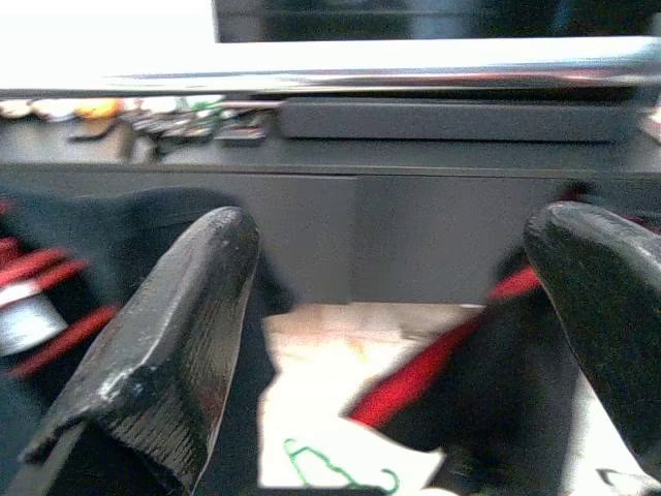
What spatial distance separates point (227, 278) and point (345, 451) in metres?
0.871

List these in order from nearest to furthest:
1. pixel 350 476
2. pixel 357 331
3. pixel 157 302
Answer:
pixel 157 302 → pixel 350 476 → pixel 357 331

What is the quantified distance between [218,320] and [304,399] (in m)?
0.926

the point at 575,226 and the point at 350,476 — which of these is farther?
the point at 350,476

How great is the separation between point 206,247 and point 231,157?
0.804 m

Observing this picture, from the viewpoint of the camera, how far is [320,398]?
931 mm

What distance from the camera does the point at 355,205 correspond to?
80.8 centimetres

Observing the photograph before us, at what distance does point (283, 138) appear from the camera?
0.919m

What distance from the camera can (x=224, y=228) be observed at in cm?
8.1

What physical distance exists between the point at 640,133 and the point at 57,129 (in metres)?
1.330

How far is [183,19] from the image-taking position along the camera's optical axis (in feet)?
3.221

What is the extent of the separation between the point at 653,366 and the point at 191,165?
83.0cm

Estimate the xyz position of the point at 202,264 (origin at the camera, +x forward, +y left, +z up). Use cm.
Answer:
(6.9, 2.1, -0.4)

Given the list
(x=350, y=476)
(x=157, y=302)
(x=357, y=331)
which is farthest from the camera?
(x=357, y=331)

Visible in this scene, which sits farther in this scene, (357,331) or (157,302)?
(357,331)

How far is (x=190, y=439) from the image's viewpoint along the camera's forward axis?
61mm

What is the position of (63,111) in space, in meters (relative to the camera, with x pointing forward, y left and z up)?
(1.025, 0.665, 0.326)

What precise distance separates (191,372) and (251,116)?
1.000 metres

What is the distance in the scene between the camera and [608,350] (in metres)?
0.074

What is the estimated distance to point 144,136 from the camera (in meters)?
0.881

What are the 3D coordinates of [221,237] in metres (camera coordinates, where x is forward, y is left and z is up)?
(0.078, 0.021, 0.001)

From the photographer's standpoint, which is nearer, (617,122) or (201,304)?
(201,304)

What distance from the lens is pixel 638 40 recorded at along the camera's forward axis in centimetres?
18.9
